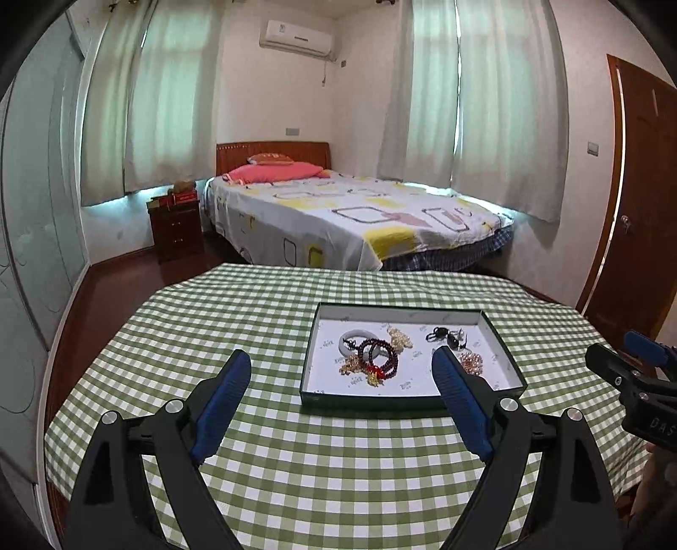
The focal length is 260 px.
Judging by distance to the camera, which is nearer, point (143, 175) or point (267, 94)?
point (143, 175)

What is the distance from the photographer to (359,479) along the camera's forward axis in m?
0.222

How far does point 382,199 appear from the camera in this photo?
1352mm

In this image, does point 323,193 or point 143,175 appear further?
point 143,175

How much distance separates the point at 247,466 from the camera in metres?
0.223

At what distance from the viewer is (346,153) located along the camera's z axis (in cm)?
264.1

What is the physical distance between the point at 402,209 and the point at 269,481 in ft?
3.769

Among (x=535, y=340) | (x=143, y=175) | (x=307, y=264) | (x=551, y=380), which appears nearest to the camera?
(x=551, y=380)

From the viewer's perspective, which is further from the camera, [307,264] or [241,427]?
[307,264]

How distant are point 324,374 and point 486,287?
0.556 meters

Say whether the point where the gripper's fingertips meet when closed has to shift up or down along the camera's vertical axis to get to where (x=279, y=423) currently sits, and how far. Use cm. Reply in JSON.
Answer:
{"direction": "down", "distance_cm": 13.9}

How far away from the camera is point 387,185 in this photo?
1945 mm

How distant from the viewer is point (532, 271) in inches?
59.67

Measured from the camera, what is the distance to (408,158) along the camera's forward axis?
195.3cm

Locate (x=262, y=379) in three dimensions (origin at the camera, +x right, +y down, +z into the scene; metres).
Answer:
(-0.114, 0.139, 0.345)

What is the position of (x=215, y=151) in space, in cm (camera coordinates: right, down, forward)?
(-115.3, -119.9, 194.5)

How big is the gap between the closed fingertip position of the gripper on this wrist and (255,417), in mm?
233

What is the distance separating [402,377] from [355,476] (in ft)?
0.557

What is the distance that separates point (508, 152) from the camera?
1.322 meters

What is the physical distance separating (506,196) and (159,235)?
262.6 centimetres

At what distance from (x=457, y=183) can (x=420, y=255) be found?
1.252m

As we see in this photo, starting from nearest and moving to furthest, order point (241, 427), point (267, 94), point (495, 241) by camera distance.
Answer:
1. point (241, 427)
2. point (495, 241)
3. point (267, 94)

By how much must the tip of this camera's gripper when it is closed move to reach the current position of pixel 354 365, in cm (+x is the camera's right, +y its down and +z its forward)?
(1.9, 8.7, 24.0)

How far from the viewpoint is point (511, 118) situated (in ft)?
3.949

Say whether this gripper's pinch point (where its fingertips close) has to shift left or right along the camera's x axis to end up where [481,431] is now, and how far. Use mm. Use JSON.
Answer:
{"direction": "right", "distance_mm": 46}

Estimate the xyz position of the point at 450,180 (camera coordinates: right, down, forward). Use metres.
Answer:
(0.866, -0.819, 1.828)

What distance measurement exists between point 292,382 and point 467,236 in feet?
3.647
